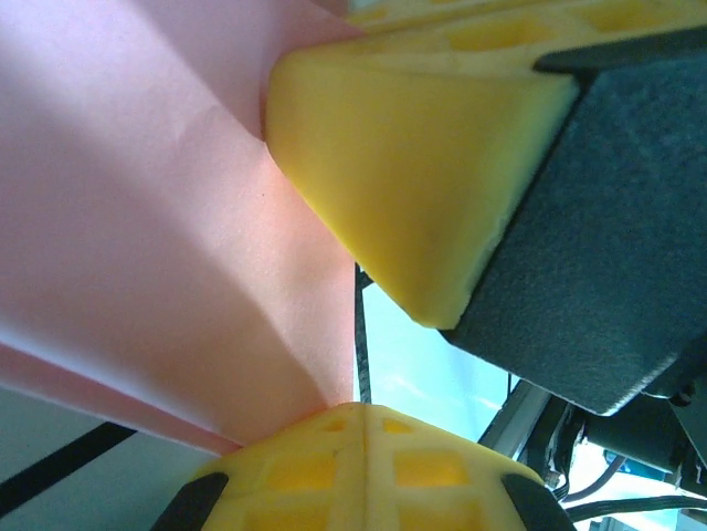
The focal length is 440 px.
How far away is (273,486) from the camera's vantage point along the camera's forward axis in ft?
0.213

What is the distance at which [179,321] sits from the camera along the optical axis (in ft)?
0.200

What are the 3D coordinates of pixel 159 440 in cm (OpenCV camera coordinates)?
(-2.8, 2.5, 6.2)

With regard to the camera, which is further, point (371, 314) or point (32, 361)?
point (371, 314)

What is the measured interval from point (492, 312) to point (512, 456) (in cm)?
21.1

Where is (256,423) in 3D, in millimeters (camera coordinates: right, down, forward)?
(-17, 27, 77)

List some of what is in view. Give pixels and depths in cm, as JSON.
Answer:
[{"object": "paper", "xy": [167, 221], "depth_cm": 5.7}]

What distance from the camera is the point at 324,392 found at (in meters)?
0.090

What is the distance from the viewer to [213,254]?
63mm

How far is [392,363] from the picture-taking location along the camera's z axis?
111 millimetres

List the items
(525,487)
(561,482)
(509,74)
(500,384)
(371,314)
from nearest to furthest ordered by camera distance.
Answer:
(509,74) < (525,487) < (371,314) < (500,384) < (561,482)

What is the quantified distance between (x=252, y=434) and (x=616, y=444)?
0.302 metres

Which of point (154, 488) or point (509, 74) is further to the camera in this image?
point (154, 488)

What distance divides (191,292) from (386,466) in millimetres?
39

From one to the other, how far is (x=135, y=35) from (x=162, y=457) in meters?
0.056

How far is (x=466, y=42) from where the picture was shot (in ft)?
0.171

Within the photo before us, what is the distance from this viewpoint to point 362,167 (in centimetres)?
5.4

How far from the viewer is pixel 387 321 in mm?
104
